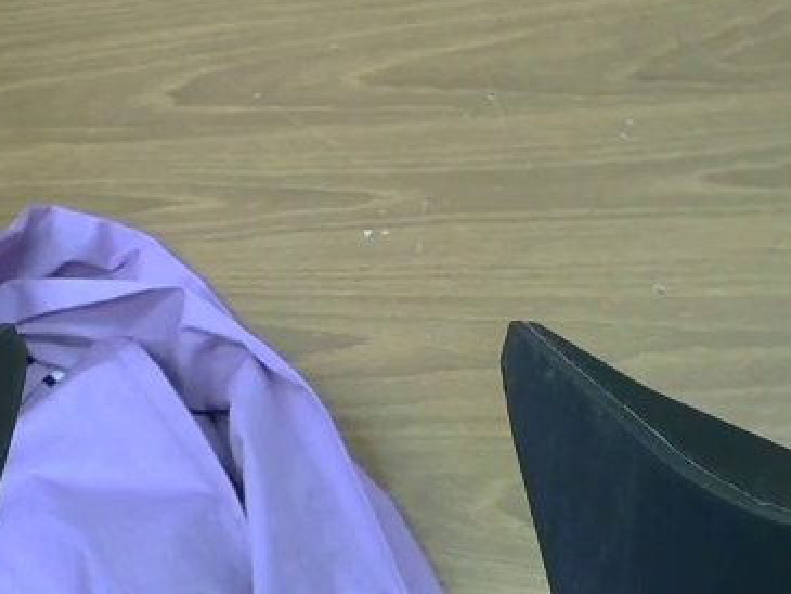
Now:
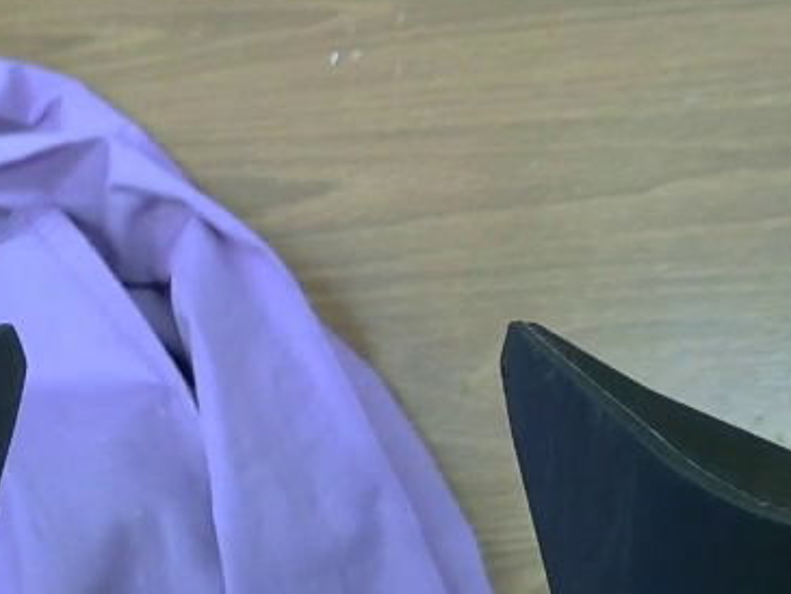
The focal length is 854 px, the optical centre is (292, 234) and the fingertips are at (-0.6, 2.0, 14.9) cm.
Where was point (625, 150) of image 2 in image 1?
[604, 325]
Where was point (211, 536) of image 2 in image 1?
out of view
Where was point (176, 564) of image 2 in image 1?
out of view
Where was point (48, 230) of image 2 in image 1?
[129, 360]
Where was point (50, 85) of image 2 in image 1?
[131, 239]
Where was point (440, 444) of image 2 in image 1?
[441, 564]
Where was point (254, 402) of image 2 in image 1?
[291, 511]
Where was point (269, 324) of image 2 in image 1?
[306, 449]
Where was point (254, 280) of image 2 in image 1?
[295, 412]
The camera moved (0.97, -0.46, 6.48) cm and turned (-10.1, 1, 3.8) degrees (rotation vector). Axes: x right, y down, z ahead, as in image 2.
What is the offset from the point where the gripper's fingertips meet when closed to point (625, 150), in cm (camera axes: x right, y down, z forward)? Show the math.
In image 1: (604, 325)
Lens distortion: small
With the camera's turn undone = (604, 325) rotated by (10.1, -1, -3.8) degrees = (587, 154)
Parallax in x = 587 - 625 = -38 px
Pixels from centre = 587 - 292 = 295 px
Depth = (focal length * move right - pixels from centre * move ahead) / parallax = (854 * 0.97 - 295 * 6.48) / (-38) = (828.38 - 1911.6) / (-38) = -1083.22 / (-38) = 28.5 cm
Right of the camera = (x - centre x) * depth / focal length = (625 - 292) * 28.5 / 854 = 11.1 cm
Down from the camera = (y - centre y) * depth / focal length = (150 - 234) * 28.5 / 854 = -2.8 cm
From the fingertips = (right, down, depth) - fingertips = (11.1, -2.8, 28.5) - (-0.6, 2.0, 14.9) = (11.7, -4.8, 13.6) cm
Is that point where the fingertips would close? no
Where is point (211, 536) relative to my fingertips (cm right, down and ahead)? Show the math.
In image 1: out of view, so can't triangulate
Depth ≈ 22.6 cm
Right of the camera = (x - centre x) * depth / focal length = (211 - 292) * 22.6 / 854 = -2.1 cm
Down from the camera = (y - centre y) * depth / focal length = (536 - 234) * 22.6 / 854 = 8.0 cm
From the fingertips = (right, down, depth) - fingertips = (-2.1, 8.0, 22.6) - (-0.6, 2.0, 14.9) = (-1.5, 6.0, 7.7) cm
Is that point where the fingertips would close? no
